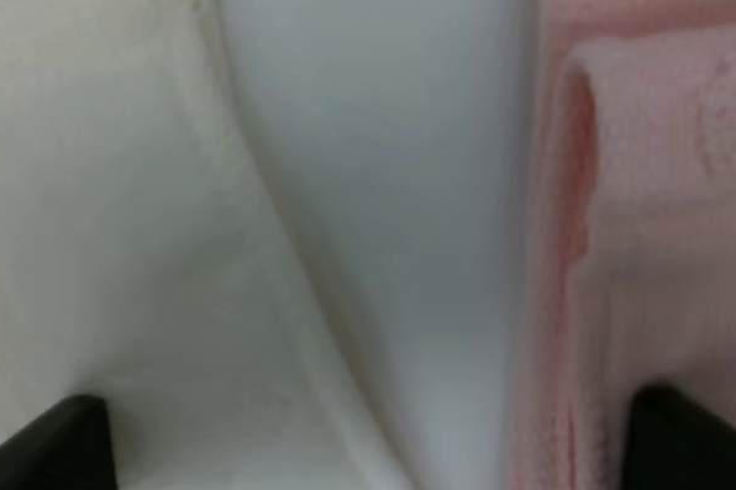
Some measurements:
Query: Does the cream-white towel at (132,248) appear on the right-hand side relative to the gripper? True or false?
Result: false
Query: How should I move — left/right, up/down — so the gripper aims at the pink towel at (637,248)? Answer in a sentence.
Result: Translate 1.4 in to the right and 1.4 in up.
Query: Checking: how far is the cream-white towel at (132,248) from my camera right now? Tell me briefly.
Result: Depth: 4.5 in.
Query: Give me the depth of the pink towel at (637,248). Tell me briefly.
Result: About 4.1 in.
